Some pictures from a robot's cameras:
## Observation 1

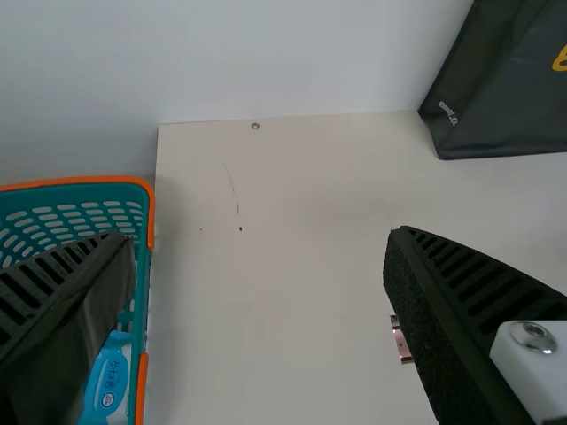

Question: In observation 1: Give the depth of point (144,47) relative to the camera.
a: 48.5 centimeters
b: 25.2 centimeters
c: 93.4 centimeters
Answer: a

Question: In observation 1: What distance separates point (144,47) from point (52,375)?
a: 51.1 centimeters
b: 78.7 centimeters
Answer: a

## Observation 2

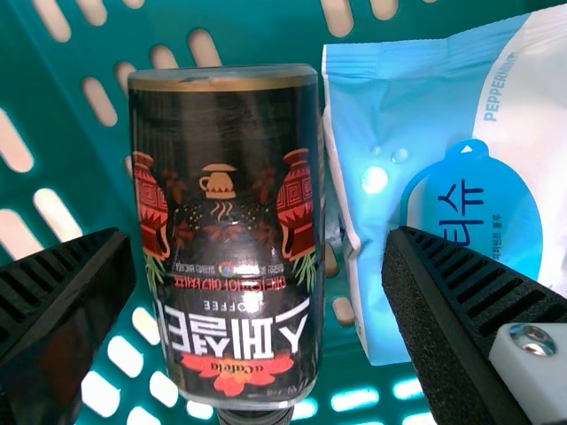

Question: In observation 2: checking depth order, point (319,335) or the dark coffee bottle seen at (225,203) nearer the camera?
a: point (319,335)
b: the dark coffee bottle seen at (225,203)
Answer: b

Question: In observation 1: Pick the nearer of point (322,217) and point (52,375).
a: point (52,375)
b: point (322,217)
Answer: a

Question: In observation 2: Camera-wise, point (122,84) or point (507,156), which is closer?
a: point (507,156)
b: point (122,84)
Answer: a

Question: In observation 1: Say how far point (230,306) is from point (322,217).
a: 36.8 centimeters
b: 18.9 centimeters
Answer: b

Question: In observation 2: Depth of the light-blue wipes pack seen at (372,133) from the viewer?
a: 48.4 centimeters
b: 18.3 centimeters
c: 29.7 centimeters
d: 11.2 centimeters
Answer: d

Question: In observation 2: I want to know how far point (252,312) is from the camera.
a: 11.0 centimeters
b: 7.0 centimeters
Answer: a

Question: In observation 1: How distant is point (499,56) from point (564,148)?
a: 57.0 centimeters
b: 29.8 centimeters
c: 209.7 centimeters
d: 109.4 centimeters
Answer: b

